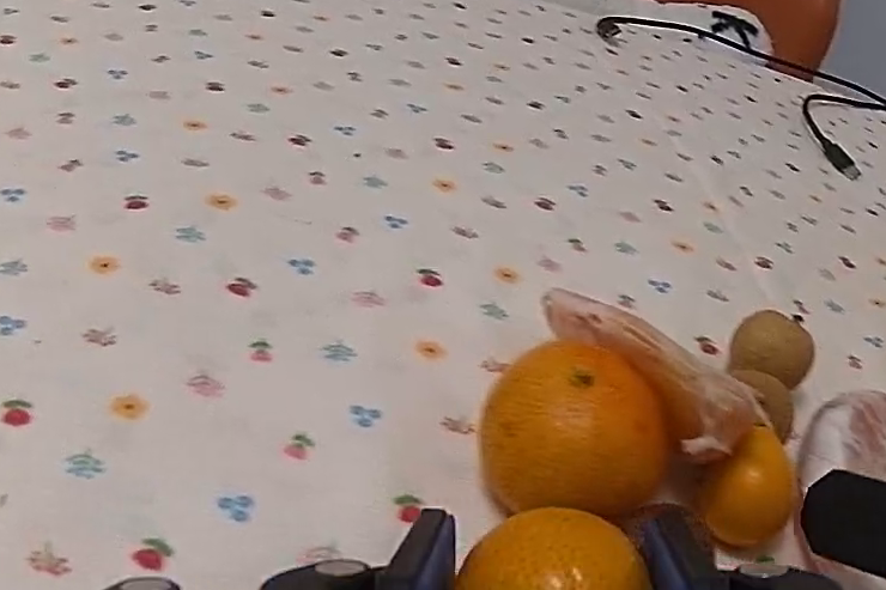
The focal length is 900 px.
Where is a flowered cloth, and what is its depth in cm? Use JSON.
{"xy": [175, 257], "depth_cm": 22.0}
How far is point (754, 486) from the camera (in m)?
0.200
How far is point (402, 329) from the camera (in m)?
0.232
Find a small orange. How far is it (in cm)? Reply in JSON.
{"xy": [746, 494], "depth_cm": 20.0}
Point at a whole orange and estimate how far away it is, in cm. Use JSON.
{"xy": [574, 430], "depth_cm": 17.8}
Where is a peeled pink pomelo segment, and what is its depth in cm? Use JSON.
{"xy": [707, 403], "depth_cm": 18.5}
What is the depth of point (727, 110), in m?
0.471
